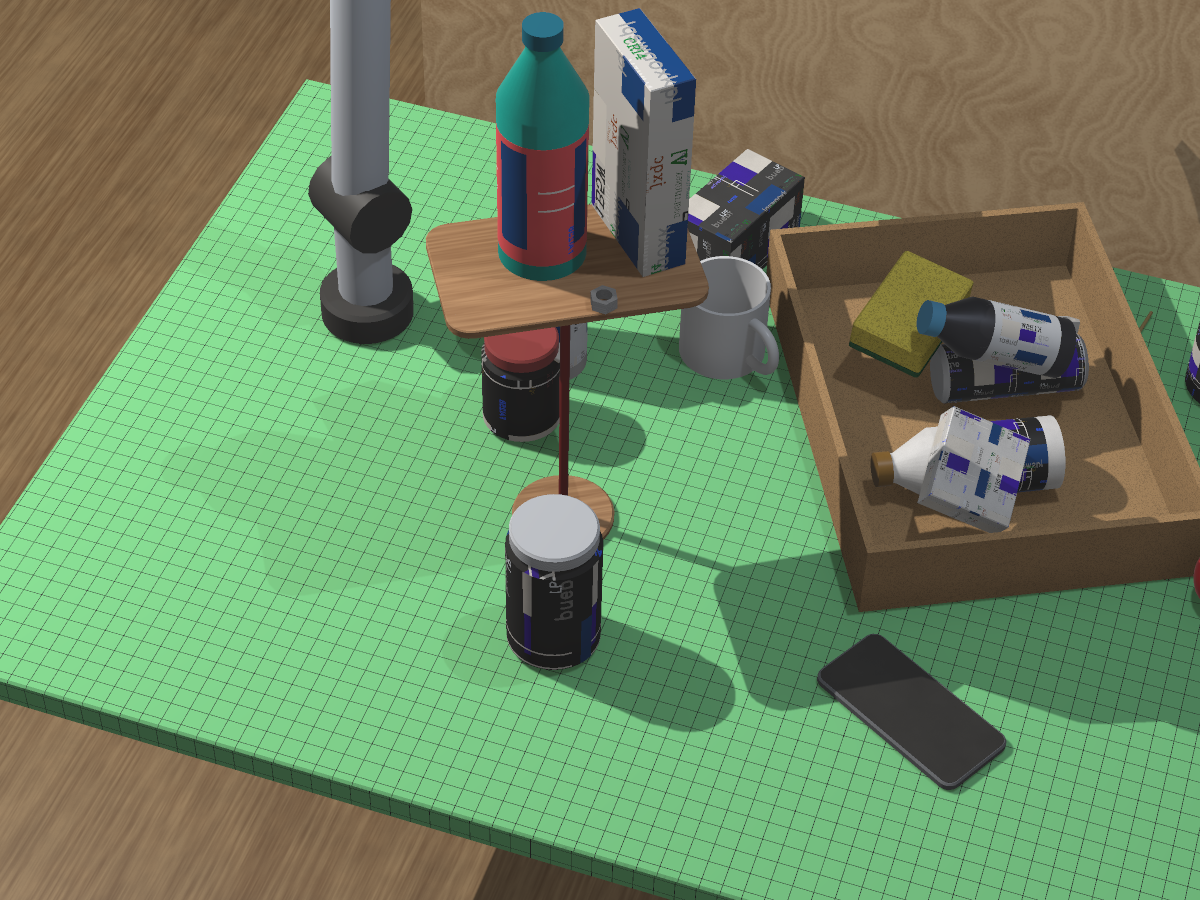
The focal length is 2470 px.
| farthest of the box @ (642, 140) and the jar @ (521, 384) | the jar |
| the nut @ (602, 304) depth | 1.87 meters |
| camera range to point (859, 753) | 1.96 meters |
| nearer the camera, point (1127, 323) or point (120, 322) | point (1127, 323) |
| the phone @ (912, 711) depth estimate | 1.98 meters |
| point (749, 331) range from camera | 2.21 meters |
